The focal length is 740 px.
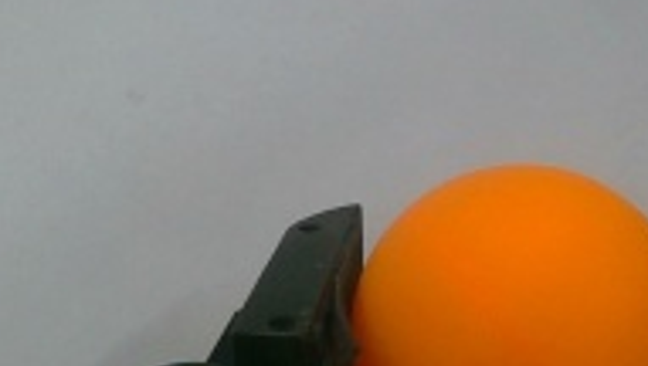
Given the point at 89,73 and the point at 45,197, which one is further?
the point at 89,73

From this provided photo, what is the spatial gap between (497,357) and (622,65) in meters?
0.13

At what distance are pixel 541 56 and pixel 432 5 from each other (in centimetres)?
3.3

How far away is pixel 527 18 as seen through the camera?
0.20 meters

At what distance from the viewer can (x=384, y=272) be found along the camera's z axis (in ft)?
0.29

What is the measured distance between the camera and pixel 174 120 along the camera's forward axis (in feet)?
0.58

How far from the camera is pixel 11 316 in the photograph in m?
0.15

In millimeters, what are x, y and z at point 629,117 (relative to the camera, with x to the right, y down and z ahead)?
(76, -17, 176)

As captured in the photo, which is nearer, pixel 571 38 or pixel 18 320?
pixel 18 320

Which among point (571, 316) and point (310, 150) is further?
point (310, 150)

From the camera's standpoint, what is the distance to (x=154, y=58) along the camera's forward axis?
18.9cm

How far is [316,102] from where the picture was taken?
18.0 centimetres

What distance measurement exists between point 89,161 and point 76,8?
5.1 centimetres

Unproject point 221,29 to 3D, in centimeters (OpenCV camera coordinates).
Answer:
(-2.5, -3.8, 19.6)

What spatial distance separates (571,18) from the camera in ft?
0.65

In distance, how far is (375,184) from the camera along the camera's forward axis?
0.538 ft
